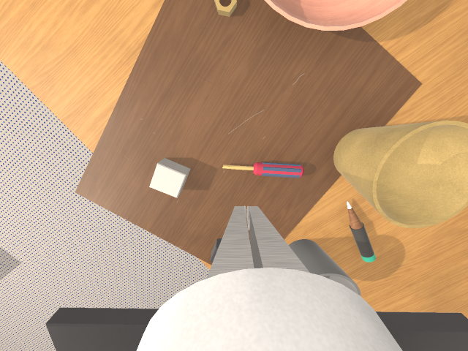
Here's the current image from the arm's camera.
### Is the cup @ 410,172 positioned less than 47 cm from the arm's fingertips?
Yes.

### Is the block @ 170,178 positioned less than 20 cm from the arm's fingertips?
Yes.

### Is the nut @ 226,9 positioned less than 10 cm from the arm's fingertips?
No.

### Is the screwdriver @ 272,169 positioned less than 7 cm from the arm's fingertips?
No.

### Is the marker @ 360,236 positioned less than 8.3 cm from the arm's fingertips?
No.

